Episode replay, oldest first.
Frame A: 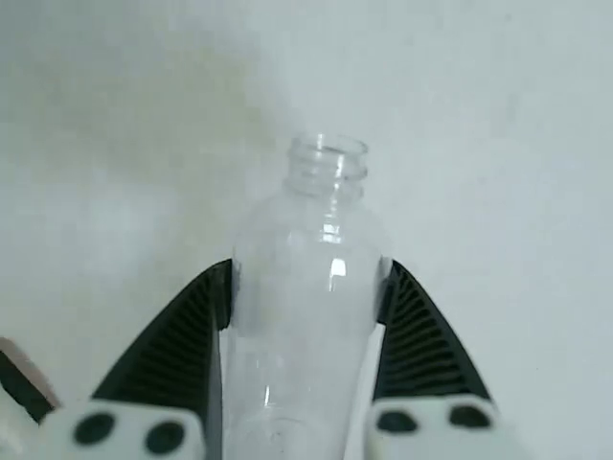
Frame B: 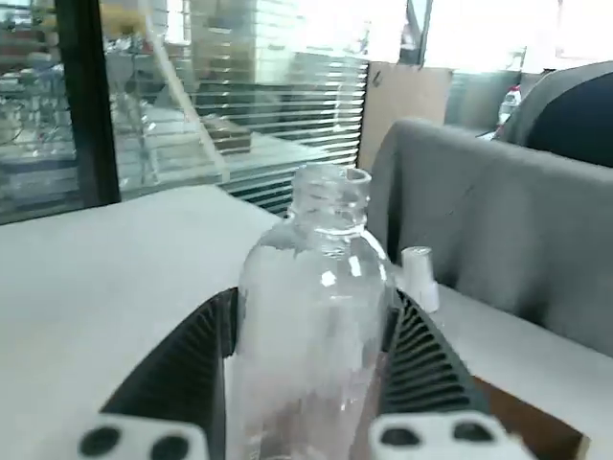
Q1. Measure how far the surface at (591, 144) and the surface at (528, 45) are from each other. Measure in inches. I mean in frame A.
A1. 2.1 inches.

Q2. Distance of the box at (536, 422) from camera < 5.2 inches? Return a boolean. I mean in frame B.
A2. False

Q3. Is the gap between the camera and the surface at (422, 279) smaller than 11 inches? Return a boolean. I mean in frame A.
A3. True

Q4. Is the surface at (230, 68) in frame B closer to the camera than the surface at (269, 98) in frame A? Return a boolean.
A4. False

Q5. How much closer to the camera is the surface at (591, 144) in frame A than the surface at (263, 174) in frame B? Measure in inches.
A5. 33.4 inches.

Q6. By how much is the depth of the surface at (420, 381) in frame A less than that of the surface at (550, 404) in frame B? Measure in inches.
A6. 11.0 inches.

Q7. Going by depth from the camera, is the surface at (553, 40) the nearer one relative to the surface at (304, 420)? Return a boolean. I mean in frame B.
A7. False

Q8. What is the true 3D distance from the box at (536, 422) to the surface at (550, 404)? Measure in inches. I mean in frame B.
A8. 3.5 inches.

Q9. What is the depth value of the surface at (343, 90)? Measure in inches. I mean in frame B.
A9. 45.4 inches.

